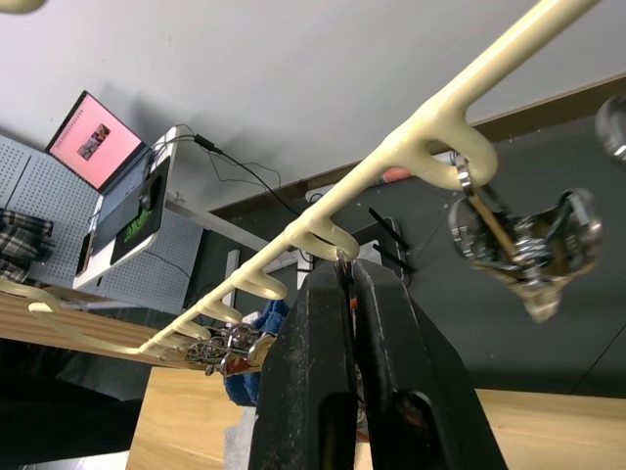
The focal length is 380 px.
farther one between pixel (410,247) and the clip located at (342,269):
pixel (410,247)
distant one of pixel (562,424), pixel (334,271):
pixel (562,424)
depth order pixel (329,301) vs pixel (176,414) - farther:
pixel (176,414)
